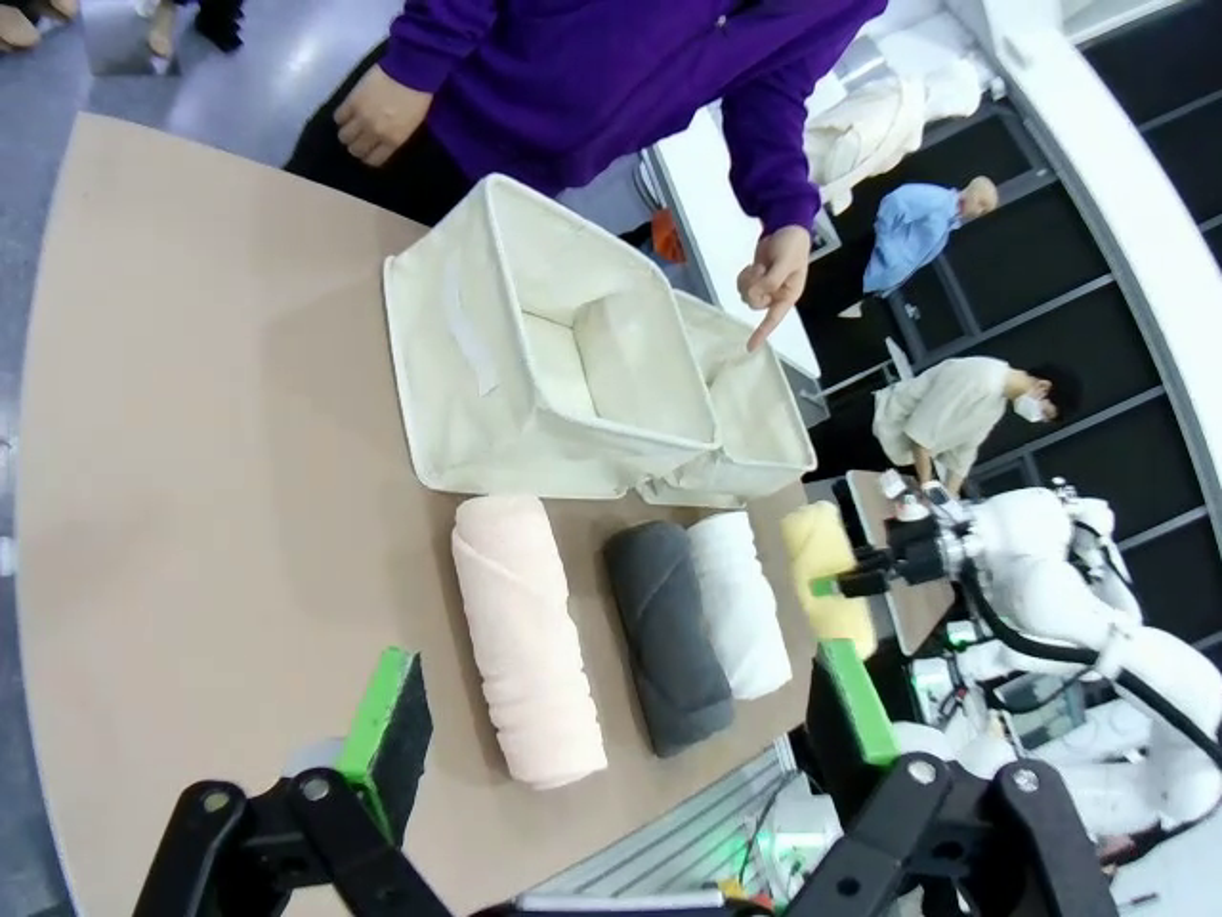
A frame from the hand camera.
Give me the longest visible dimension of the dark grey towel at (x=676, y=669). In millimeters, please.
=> About 208 mm
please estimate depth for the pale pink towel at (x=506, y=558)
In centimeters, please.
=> About 48.7 cm
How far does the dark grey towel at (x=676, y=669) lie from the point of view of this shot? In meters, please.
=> About 0.607 m
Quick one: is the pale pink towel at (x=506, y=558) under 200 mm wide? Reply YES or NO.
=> YES
